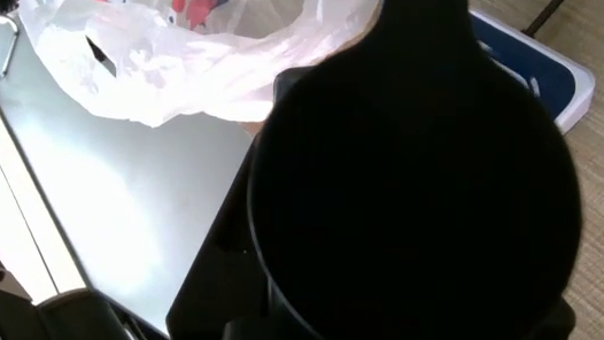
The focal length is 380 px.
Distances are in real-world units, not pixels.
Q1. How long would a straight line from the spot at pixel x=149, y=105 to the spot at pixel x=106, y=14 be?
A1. roughly 0.060 meters

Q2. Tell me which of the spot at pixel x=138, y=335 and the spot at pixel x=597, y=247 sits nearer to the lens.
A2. the spot at pixel x=597, y=247

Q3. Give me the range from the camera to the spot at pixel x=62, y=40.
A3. roughly 0.222 meters

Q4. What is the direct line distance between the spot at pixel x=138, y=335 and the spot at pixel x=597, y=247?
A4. roughly 0.600 meters

